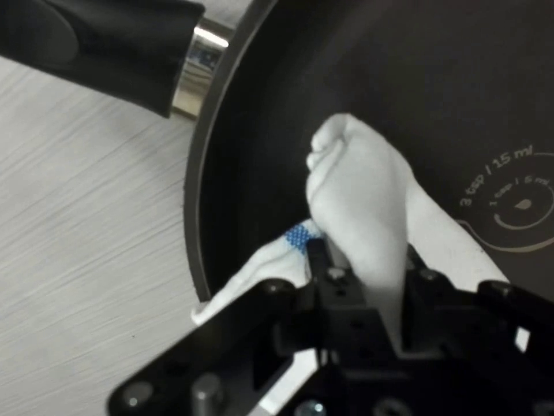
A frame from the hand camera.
Give me the range from the camera to the spot at (67,352). Report lengths in centimeters. Round it.
31 centimetres
Give me the range from the camera to the spot at (73,285). Report lengths in centimeters. Round it.
27 centimetres
Give me the range from the camera to the spot at (121,156). Report lengths in centimeters. Round it.
22 centimetres
Give me the range from the camera to the spot at (505,189). Report lengths in centimeters. Round it.
19 centimetres
